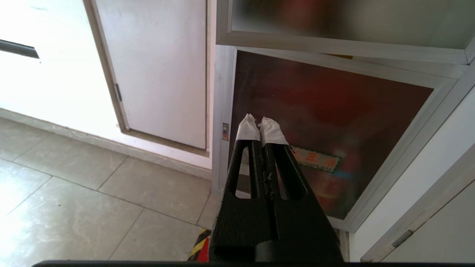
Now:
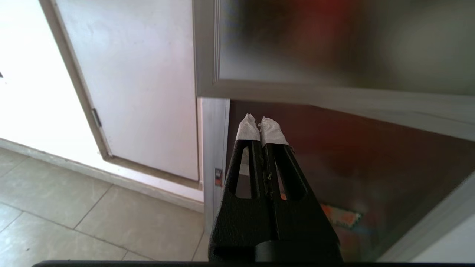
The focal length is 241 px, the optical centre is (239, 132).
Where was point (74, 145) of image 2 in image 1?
[96, 120]
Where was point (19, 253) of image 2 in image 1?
[52, 208]
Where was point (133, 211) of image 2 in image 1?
[148, 177]
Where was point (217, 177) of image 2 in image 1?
[224, 131]
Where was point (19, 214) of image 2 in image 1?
[49, 178]
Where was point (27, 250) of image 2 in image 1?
[59, 205]
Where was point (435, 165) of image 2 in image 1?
[390, 107]
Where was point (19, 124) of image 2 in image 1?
[47, 101]
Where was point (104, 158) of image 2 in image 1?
[121, 131]
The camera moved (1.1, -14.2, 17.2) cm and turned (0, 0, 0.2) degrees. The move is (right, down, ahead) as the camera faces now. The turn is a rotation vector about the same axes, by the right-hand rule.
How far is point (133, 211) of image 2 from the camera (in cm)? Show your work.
Match in image 1: (148, 177)
Lens distortion: small
Without the rotation = (148, 177) rotated by (0, 0, -0.2) degrees = (148, 177)
Shift in y = 177 - 211 = -34 px
Pixels from centre = 177 - 132 = 45 px
Depth = (focal length · move down - pixels from centre · move ahead) / shift = (241 · (-14.2) - 45 · 17.2) / (-34) = (-3422.2 - 774) / (-34) = -4196.2 / (-34) = 123.4 cm
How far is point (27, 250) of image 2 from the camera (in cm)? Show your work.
Match in image 1: (59, 205)
Lens distortion: small
Without the rotation = (59, 205) rotated by (0, 0, -0.2) degrees = (59, 206)
Shift in y = 206 - 250 = -44 px
Pixels from centre = 206 - 132 = 74 px
Depth = (focal length · move down - pixels from centre · move ahead) / shift = (241 · (-14.2) - 74 · 17.2) / (-44) = (-3422.2 - 1272.8) / (-44) = -4695 / (-44) = 106.7 cm
